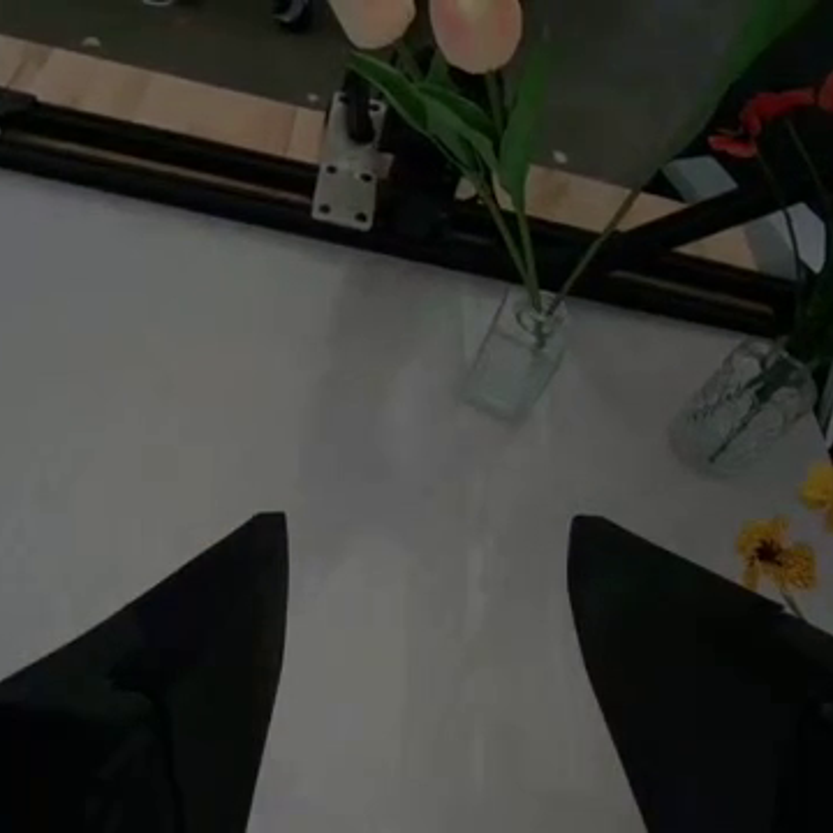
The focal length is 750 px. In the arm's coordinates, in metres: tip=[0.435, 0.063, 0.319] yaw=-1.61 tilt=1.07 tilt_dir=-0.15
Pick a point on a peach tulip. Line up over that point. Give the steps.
Peach tulip: pixel (484, 54)
Going straight down, the gripper lands: below the image
Offset right in the image ≈ 0.040 m
Offset up in the image ≈ 0.240 m
Image right, in the arm's axes = (cos(yaw), sin(yaw)) = (cos(-1.61), sin(-1.61)) = (-0.039, -0.999)
Image up, in the arm's axes = (-sin(yaw), cos(yaw)) = (0.999, -0.039)
Move = offset right × image right + offset up × image up = 0.040 × (-0.039, -0.999) + 0.240 × (0.999, -0.039) = (0.238, -0.049) m
Target = tip + move = (0.435, 0.063) + (0.238, -0.049) = (0.673, 0.014) m
Distance to move = √(0.238² + (-0.049)²) = 0.243 m
Lined up before the move (within 0.02 m)? 0.243 ≥ 0.02, so no
